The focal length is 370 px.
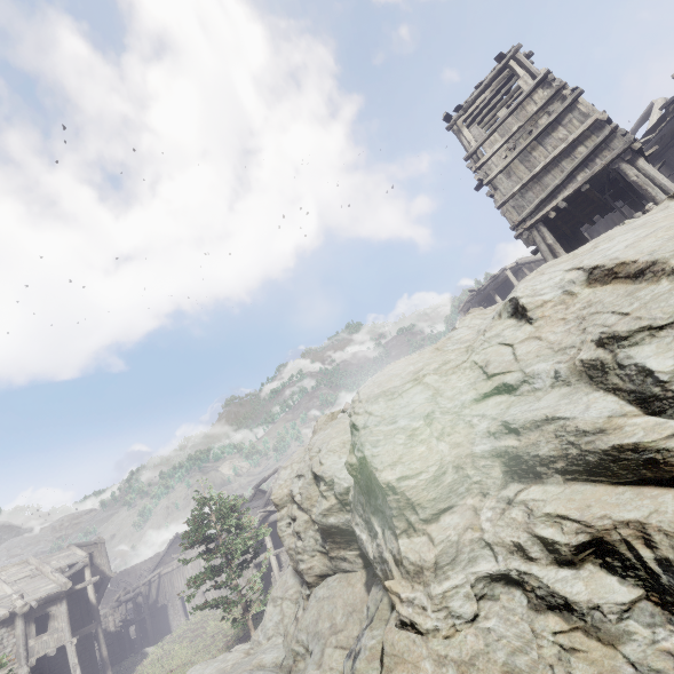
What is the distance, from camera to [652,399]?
3.47 meters

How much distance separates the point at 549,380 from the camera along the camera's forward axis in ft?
14.3

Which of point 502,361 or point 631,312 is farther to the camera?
point 502,361

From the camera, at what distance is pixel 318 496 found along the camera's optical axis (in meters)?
9.78

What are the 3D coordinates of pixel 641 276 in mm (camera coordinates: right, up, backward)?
(3549, 699, -4202)

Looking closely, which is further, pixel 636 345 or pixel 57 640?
pixel 57 640

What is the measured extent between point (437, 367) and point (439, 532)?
8.22ft

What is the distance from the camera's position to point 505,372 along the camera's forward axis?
4.81 meters

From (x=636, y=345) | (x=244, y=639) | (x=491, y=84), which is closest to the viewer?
(x=636, y=345)

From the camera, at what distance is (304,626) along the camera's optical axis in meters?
8.82

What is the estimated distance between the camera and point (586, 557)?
11.5 ft

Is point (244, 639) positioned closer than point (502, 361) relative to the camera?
No

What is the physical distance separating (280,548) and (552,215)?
1044 inches

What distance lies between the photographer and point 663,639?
9.73 ft

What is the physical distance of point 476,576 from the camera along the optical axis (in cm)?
405

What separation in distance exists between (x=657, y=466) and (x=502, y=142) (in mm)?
12611

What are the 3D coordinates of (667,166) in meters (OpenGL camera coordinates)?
(14.73, 7.55, -16.08)

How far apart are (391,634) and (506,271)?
31.9 meters

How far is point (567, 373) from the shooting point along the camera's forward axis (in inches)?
167

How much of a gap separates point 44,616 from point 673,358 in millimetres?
35592

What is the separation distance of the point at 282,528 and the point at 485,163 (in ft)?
47.3

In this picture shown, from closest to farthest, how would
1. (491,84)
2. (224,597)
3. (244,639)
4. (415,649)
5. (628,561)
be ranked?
(628,561)
(415,649)
(491,84)
(224,597)
(244,639)

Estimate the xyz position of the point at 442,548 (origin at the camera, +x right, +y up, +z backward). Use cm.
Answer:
(121, -243, -414)
